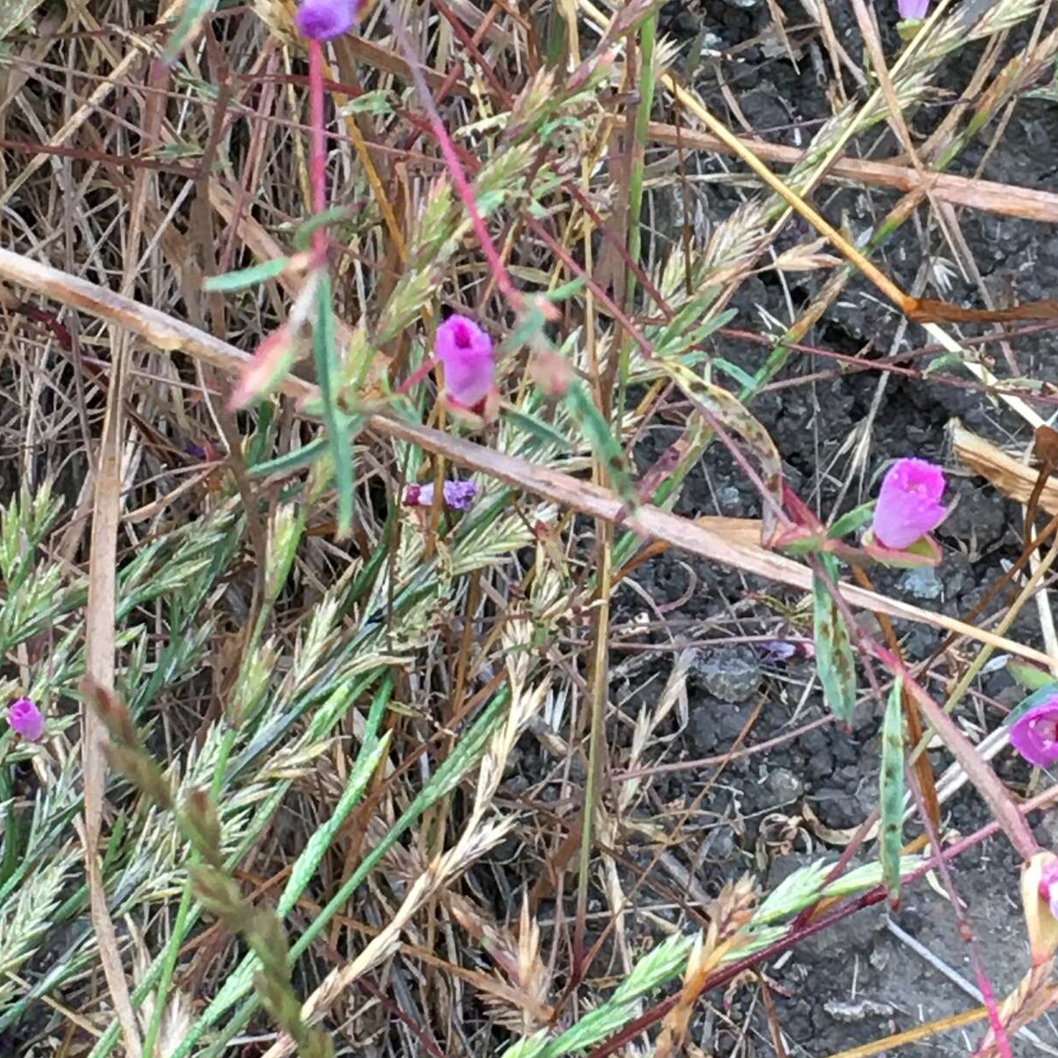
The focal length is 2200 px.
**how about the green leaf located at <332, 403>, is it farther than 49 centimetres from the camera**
no

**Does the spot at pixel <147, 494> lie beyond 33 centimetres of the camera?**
yes

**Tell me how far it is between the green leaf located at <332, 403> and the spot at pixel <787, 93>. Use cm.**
approximately 28.0 centimetres

